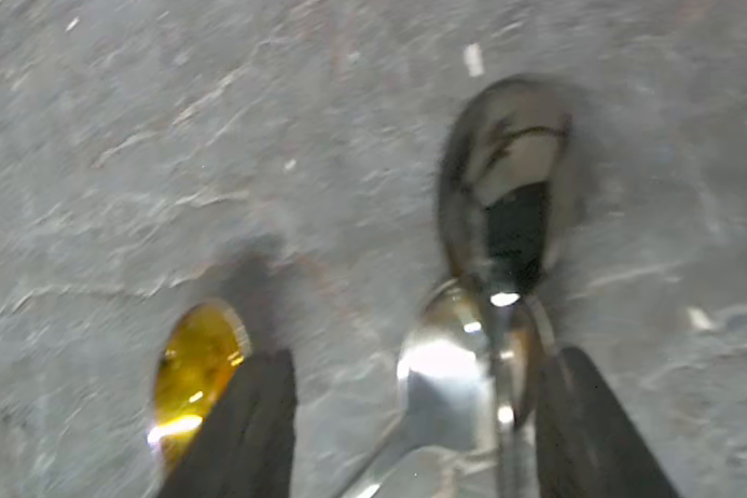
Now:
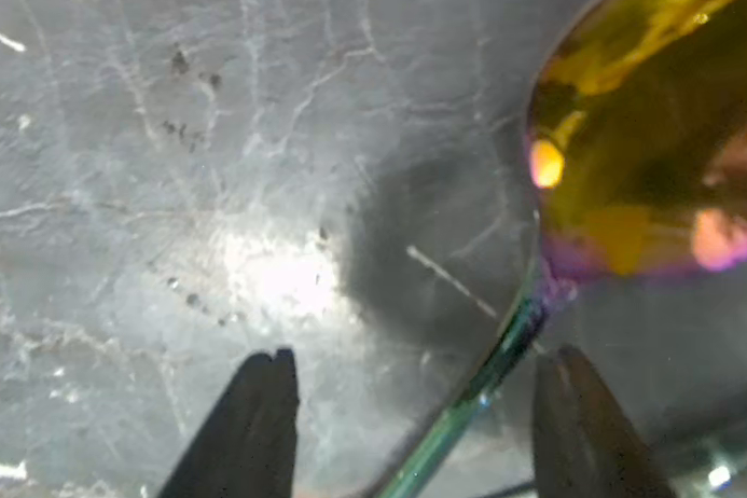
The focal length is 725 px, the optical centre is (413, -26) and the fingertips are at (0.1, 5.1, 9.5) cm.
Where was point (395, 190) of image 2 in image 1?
[105, 474]
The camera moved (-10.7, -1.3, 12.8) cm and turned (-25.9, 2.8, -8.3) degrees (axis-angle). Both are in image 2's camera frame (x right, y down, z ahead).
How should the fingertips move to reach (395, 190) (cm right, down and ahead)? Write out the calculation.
In image 1: (105, 474)
Lens distortion: small
Without the rotation = (105, 474) rotated by (25.9, -2.8, 8.3) degrees = (77, 49)
Shift in x = 77 - 395 = -318 px
Pixels from centre = 77 - 413 = -336 px
Depth = (focal length * move right - pixels from centre * move ahead) / shift = (725 * (-10.7) - (-336) * 12.8) / (-318) = (-7757.5 - (-4300.8)) / (-318) = -3456.7 / (-318) = 10.9 cm
Right of the camera: about -0.3 cm
Down from the camera: about 3.0 cm
From the fingertips = (right, down, depth) - fingertips = (-0.3, 3.0, 10.9) - (0.1, 5.1, 9.5) = (-0.4, -2.1, 1.4) cm
If I closed now, would that point be between the fingertips? no
